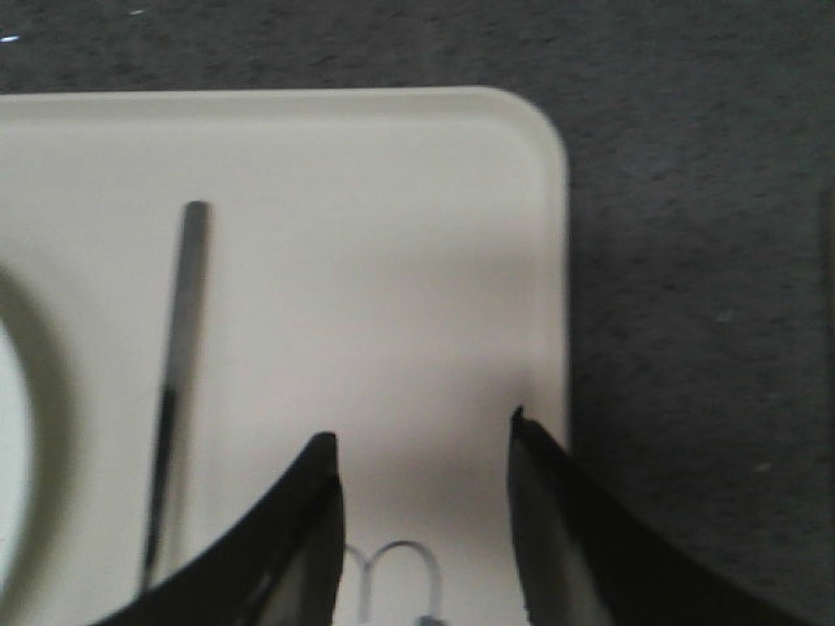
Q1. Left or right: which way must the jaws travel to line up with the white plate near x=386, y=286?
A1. From what I can see, left.

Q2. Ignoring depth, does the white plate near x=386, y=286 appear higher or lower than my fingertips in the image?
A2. The white plate near x=386, y=286 is higher in the image.

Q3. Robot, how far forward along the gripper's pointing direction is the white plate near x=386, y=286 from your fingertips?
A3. The white plate near x=386, y=286: 120mm.

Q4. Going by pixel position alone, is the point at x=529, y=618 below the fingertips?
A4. Yes.

